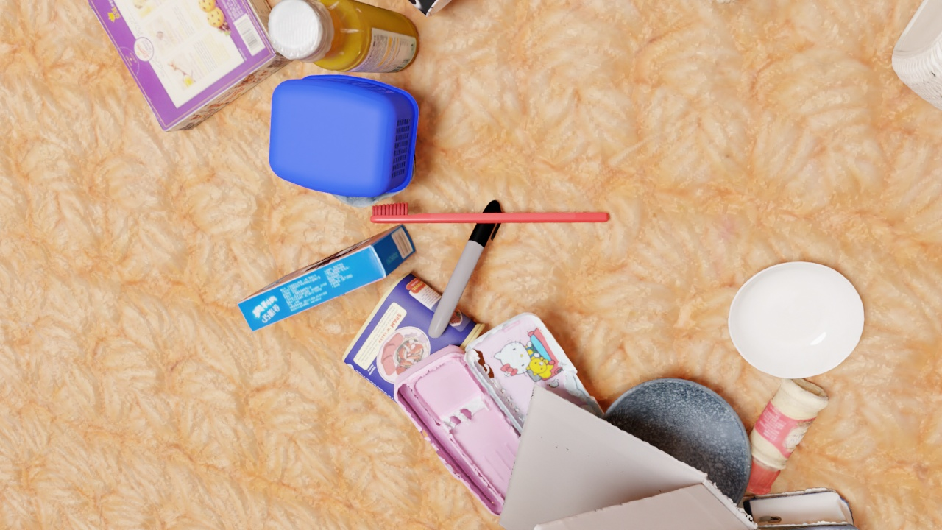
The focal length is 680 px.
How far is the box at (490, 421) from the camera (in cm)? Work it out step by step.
Edges: (398, 376), (501, 512)
Real size ≈ 15.9 cm
Apparent size = √((501 − 398)² + (512 − 376)²) = 171 px
Depth = focal length × real size / apparent size = 680 × 15.9 / 171 = 63.2 cm
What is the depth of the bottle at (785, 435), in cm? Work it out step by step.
Edges: (819, 386), (747, 493)
Real size ≈ 11.4 cm
Apparent size = √((819 − 747)² + (493 − 386)²) = 129 px
Depth = focal length × real size / apparent size = 680 × 11.4 / 129 = 60.1 cm
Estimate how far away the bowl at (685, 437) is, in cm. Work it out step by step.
Edges: (616, 400), (748, 484)
Real size ≈ 14.2 cm
Apparent size = √((748 − 616)² + (484 − 400)²) = 156 px
Depth = focal length × real size / apparent size = 680 × 14.2 / 156 = 61.9 cm
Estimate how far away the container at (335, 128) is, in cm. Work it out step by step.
Edges: (269, 135), (416, 135)
Real size ≈ 12.1 cm
Apparent size = 416 − 269 = 147 px
Depth = focal length × real size / apparent size = 680 × 12.1 / 147 = 56.0 cm
